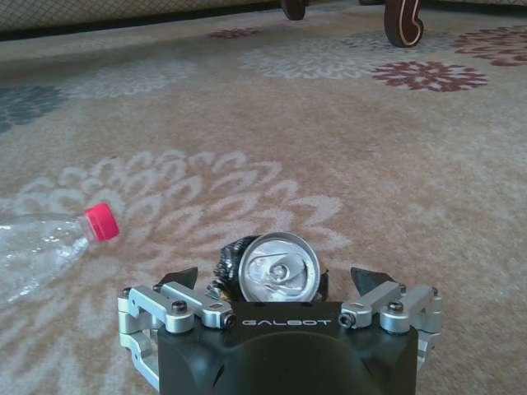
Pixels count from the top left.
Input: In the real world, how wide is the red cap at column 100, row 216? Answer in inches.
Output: 0.8 inches
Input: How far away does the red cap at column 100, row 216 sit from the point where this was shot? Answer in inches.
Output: 10.4 inches
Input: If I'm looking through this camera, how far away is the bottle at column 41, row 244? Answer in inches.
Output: 10.0 inches
